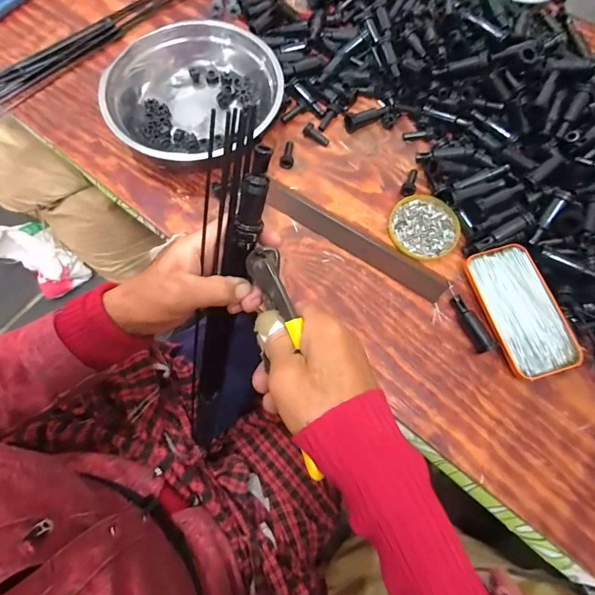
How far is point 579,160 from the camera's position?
0.445 metres

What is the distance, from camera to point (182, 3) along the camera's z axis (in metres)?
0.554

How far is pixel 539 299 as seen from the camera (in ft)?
1.428

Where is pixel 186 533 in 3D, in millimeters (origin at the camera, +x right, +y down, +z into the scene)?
(-114, 238, 404)

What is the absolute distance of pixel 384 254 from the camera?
45.7 cm

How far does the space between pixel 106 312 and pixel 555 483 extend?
458 mm

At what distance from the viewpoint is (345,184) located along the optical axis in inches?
18.98

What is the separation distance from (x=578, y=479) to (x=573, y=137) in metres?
0.381

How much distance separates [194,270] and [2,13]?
0.605m

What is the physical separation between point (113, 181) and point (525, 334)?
1.727 ft

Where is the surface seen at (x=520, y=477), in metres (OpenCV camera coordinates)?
(0.222, 0.177, 0.402)

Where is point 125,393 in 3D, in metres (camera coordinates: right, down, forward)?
(-0.193, 0.105, 0.425)

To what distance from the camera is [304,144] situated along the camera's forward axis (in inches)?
19.38

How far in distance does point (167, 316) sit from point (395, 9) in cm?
57.5

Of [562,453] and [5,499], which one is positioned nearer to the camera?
[5,499]

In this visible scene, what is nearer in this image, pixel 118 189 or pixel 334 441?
pixel 334 441

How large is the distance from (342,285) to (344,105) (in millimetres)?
256

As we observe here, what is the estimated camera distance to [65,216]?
3.103ft

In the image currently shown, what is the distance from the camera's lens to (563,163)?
445 mm

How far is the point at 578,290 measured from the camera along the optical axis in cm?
42.7

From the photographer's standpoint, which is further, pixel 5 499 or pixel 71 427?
pixel 71 427

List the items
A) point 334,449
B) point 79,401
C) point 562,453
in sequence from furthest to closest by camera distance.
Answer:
point 79,401 > point 562,453 > point 334,449

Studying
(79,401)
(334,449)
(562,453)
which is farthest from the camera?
(79,401)
